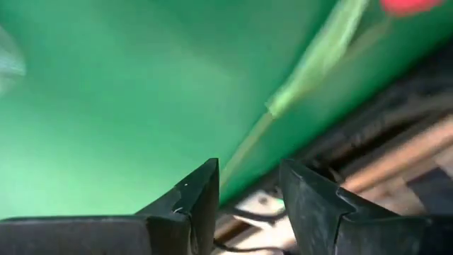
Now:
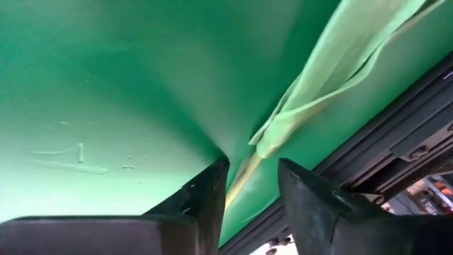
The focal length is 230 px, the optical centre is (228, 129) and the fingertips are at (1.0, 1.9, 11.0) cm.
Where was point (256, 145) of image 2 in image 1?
[268, 108]
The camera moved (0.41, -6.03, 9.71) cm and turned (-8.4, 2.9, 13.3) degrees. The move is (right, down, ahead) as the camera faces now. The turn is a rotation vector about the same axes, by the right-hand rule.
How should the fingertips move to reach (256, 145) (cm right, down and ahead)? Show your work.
Same point in image 1: (268, 108)
Lens distortion: small
With the camera's turn undone = (268, 108) rotated by (8.4, -2.9, -13.3) degrees = (247, 66)
Parallax in y = 66 - 145 = -79 px
Pixels from centre = 66 - 129 = -63 px
Depth = (focal length * move down - pixels from centre * move ahead) / parallax = (230 * (-6.03) - (-63) * 9.71) / (-79) = (-1386.9 - (-611.73)) / (-79) = -775.17 / (-79) = 9.8 cm
Right of the camera = (x - centre x) * depth / focal length = (256 - 228) * 9.8 / 230 = 1.2 cm
Down from the camera = (y - centre y) * depth / focal length = (145 - 129) * 9.8 / 230 = 0.7 cm
Offset = (right, down, depth) - fingertips = (1.2, 0.7, 9.8) - (1.0, 1.9, 11.0) = (0.2, -1.2, -1.2) cm
Between the fingers? maybe
